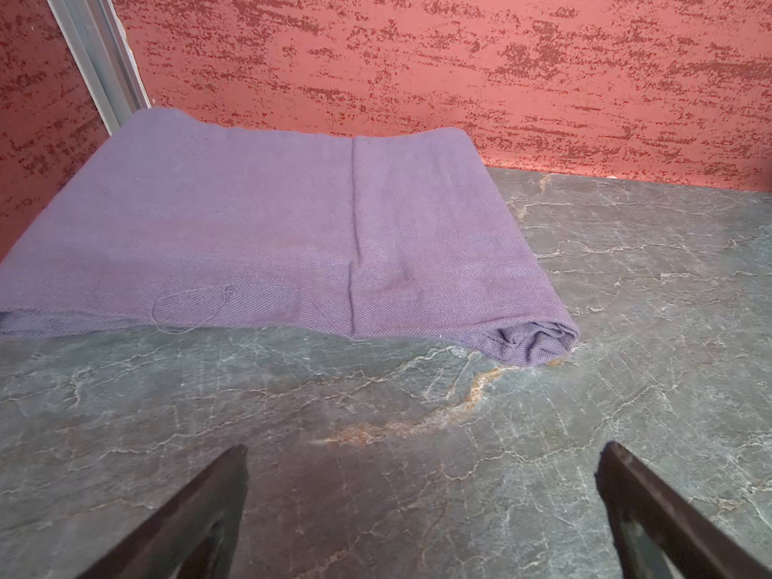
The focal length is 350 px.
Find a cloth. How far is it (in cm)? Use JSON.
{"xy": [358, 237], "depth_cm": 27.6}
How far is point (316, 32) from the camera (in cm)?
35.8
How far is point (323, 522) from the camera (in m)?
0.165
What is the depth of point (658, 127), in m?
0.435
